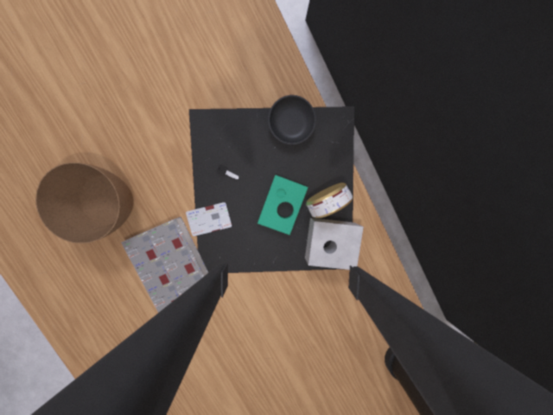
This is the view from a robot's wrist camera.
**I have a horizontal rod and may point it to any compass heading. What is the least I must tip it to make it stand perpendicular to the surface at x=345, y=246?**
90 degrees

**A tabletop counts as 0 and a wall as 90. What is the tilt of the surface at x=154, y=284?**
0 degrees

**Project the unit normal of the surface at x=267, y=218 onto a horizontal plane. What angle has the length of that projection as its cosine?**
90 degrees

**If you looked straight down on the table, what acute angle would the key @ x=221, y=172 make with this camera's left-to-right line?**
27 degrees

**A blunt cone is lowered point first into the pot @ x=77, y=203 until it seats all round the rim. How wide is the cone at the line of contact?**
5 inches

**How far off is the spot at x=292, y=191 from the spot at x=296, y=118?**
6 inches

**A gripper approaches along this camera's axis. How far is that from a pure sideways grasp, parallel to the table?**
84 degrees

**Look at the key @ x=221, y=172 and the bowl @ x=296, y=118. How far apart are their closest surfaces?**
4 inches

